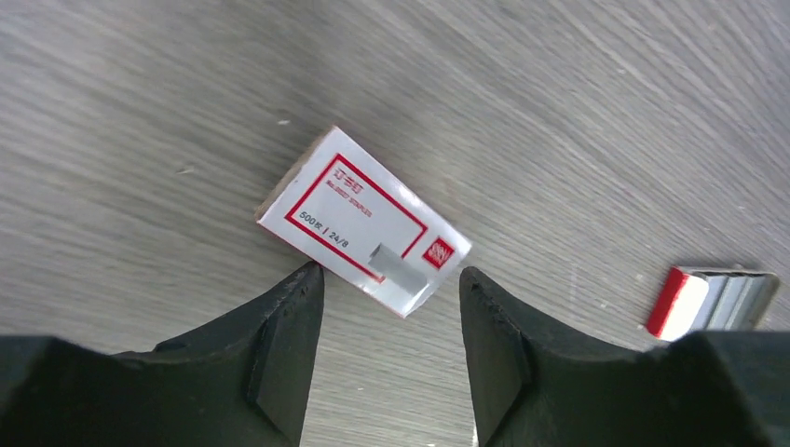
Does the white-and-red box at (341, 209) appear on the left or right relative to the tool tip?

Left

